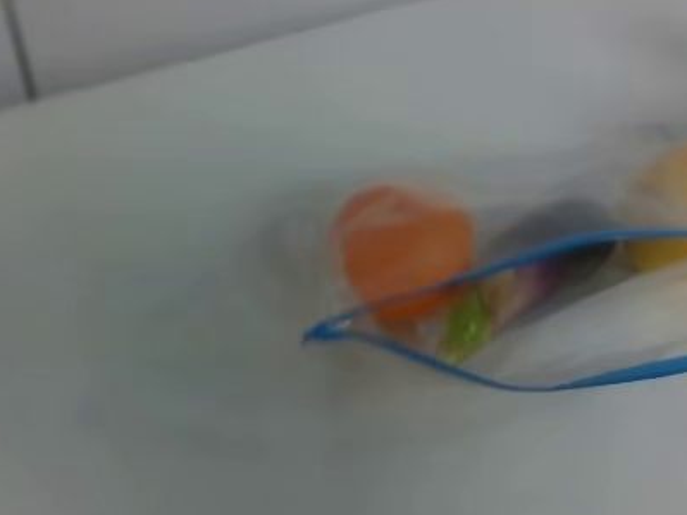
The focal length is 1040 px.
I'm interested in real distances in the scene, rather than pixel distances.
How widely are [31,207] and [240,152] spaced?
131 mm

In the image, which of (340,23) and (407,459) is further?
(340,23)

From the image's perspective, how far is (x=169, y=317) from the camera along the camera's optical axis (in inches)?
21.92

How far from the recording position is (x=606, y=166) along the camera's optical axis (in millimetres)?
651

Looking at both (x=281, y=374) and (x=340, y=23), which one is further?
(x=340, y=23)

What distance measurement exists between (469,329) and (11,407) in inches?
9.43

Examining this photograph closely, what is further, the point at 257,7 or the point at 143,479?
the point at 257,7

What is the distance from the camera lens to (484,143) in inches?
26.17

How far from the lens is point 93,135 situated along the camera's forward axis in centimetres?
66.8

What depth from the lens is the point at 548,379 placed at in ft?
1.773

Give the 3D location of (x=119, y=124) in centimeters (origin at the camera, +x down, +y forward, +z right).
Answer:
(-8.5, 67.5, -14.4)

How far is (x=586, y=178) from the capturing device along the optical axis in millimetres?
644

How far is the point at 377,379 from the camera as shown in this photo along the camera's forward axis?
1.748 ft

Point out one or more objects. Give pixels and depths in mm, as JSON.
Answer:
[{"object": "bag", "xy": [557, 288], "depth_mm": 582}]

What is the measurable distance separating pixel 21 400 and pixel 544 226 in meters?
0.308

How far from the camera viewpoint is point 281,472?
1.617 feet

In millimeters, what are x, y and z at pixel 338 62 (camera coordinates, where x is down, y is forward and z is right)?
(-131, 717, -4)

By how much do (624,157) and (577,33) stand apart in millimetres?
121
